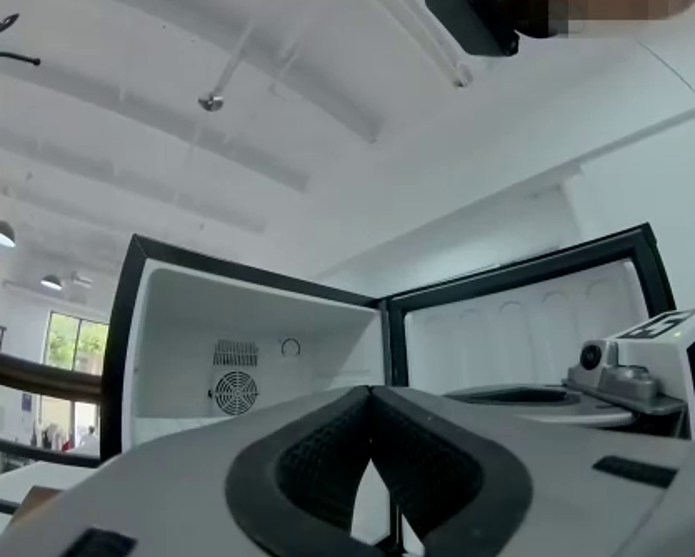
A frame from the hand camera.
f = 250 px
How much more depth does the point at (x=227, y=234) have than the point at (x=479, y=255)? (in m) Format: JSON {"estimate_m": 1.65}
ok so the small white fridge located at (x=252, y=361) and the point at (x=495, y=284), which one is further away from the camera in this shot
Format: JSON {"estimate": "small white fridge located at (x=252, y=361)"}
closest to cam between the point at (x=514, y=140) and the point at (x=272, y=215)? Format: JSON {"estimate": "point at (x=514, y=140)"}
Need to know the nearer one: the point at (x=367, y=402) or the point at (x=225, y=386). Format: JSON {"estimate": "point at (x=367, y=402)"}
